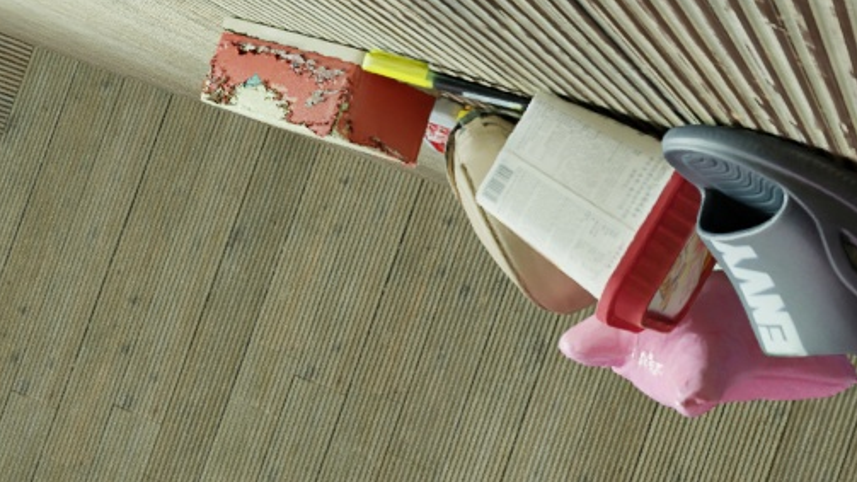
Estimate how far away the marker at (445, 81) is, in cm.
96.6
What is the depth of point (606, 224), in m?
0.848
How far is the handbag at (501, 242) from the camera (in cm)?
108.4
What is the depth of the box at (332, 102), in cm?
109.9
